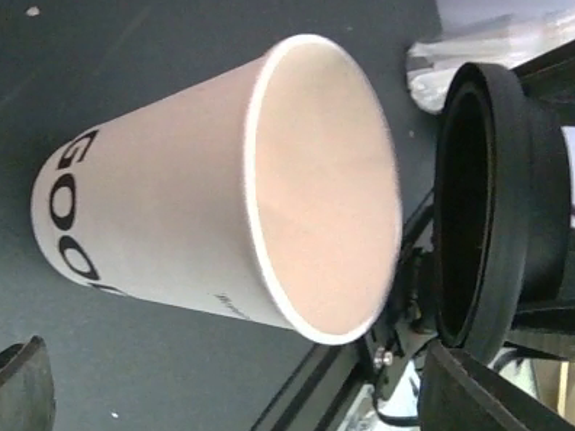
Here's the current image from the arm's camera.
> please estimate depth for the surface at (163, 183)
5.9 in
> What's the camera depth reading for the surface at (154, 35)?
10.2 in
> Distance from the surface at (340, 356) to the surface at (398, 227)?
8.1 in
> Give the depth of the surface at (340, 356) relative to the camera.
15.2 in
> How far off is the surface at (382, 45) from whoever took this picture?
19.0 in
